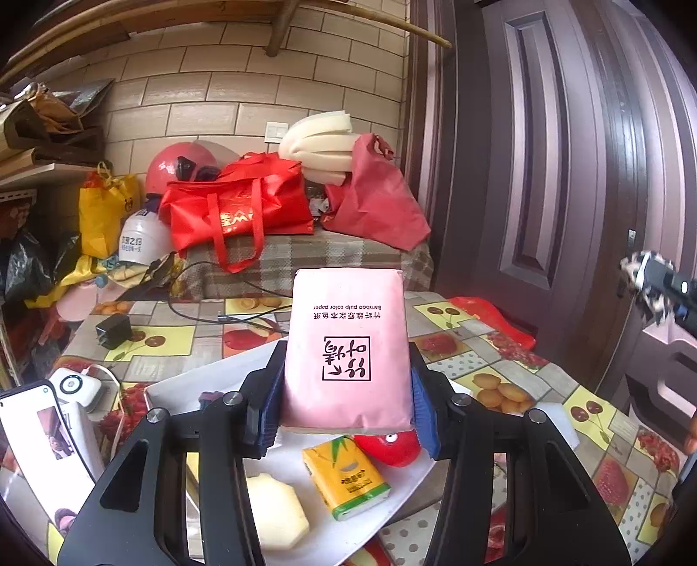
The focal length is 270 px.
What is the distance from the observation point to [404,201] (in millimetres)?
722

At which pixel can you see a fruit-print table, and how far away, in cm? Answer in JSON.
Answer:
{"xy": [501, 375], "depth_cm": 37.3}

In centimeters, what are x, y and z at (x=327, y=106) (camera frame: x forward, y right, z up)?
(87.8, -6.5, 70.0)

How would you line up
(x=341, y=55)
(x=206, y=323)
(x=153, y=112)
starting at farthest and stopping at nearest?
(x=341, y=55) > (x=153, y=112) > (x=206, y=323)

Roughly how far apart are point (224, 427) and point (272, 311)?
0.47 m

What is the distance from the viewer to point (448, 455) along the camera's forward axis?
0.200 ft

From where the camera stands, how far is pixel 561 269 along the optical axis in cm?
56.8

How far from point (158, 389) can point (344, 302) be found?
25.7 cm

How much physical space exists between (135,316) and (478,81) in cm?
121.9

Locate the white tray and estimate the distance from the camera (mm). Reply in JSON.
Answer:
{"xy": [174, 392], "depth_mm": 240}

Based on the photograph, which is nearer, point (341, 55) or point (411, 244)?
point (411, 244)

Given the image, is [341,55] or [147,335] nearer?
[147,335]

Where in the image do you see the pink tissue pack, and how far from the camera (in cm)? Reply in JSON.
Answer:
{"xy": [346, 348], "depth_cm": 9.4}

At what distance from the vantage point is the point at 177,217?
54.7 cm

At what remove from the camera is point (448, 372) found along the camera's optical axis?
1.262ft

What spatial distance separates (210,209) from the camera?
0.57 metres

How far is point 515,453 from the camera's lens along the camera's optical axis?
57 millimetres

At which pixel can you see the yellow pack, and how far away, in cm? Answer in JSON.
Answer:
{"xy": [346, 477], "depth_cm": 18.0}

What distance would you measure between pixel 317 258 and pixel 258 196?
226mm

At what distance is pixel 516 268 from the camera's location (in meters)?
0.72

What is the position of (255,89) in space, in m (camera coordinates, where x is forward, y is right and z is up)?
(0.758, -0.330, 0.725)
